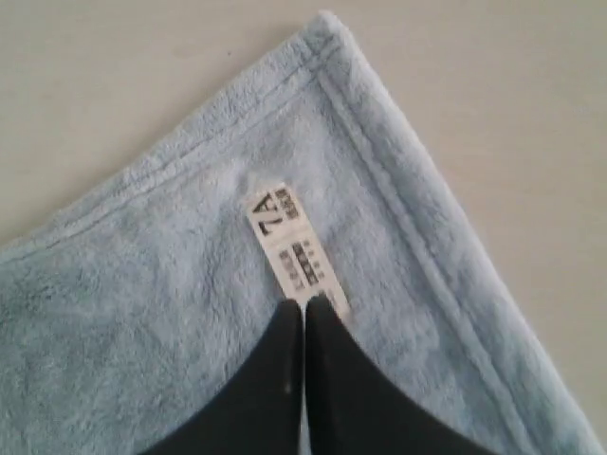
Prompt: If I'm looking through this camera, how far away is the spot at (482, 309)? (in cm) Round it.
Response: 15

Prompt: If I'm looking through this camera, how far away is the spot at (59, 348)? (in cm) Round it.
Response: 18

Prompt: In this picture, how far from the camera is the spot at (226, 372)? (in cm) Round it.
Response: 17

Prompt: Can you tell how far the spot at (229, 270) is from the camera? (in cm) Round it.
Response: 17

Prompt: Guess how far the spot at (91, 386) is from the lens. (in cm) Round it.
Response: 18

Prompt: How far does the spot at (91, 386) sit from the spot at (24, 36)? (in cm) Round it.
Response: 17

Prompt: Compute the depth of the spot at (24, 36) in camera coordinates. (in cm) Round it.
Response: 23

